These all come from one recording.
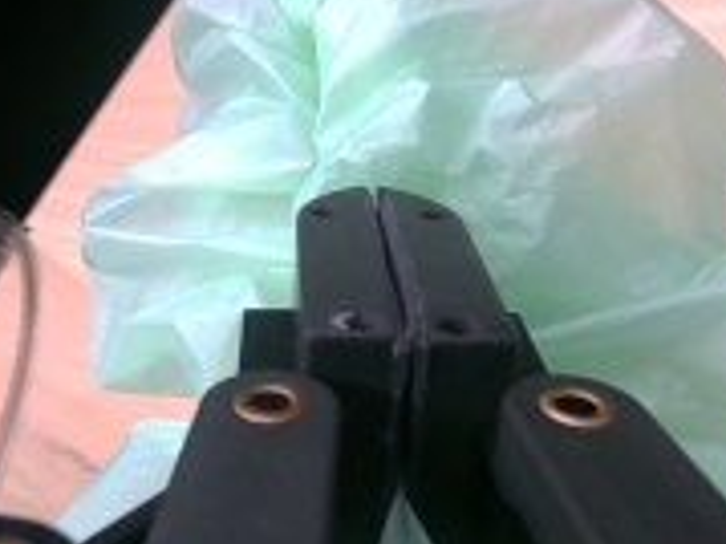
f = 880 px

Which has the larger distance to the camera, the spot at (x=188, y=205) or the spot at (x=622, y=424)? spot at (x=188, y=205)
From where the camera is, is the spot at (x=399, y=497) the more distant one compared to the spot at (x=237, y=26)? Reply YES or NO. NO
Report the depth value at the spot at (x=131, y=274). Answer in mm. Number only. 149
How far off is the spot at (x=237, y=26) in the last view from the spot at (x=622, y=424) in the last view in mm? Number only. 115
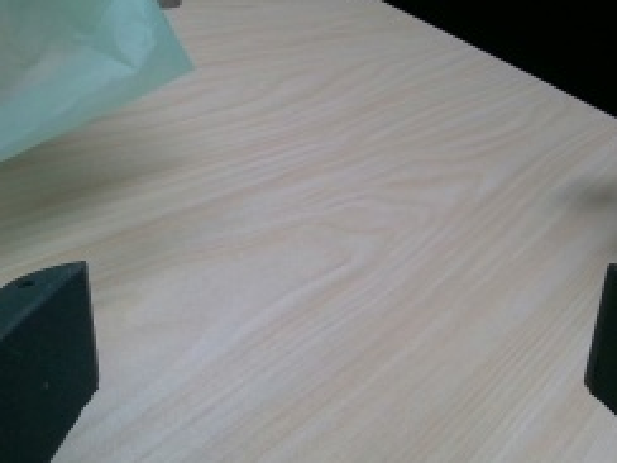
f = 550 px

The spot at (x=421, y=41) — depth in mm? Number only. 493
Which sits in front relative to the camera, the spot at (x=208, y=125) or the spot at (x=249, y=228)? spot at (x=249, y=228)
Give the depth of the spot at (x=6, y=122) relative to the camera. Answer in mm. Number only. 167
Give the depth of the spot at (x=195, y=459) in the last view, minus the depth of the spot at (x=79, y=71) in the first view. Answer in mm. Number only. -1019
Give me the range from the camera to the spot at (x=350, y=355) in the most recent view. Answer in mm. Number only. 192
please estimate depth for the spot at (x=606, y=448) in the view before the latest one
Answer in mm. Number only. 68
